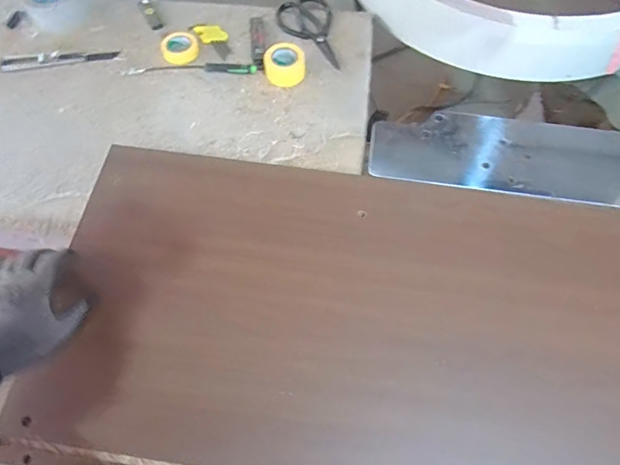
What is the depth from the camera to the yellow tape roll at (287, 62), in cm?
73.1
